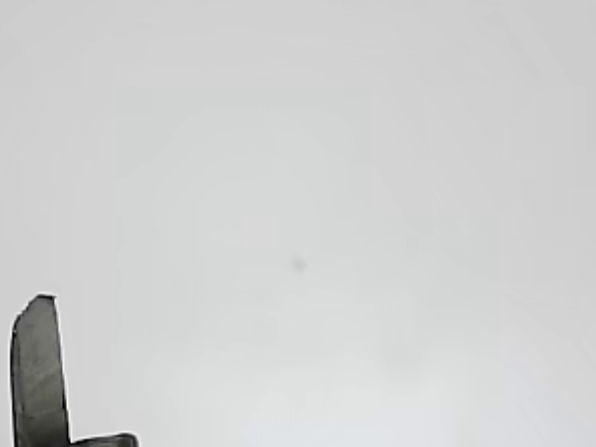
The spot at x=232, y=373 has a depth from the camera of 29.2 cm.
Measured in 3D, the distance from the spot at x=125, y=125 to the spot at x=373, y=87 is 5.7 cm.
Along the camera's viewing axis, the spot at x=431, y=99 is 31.3 cm out.
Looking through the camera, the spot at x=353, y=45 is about 32.1 cm away.
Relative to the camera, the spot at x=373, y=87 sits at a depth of 31.6 cm.
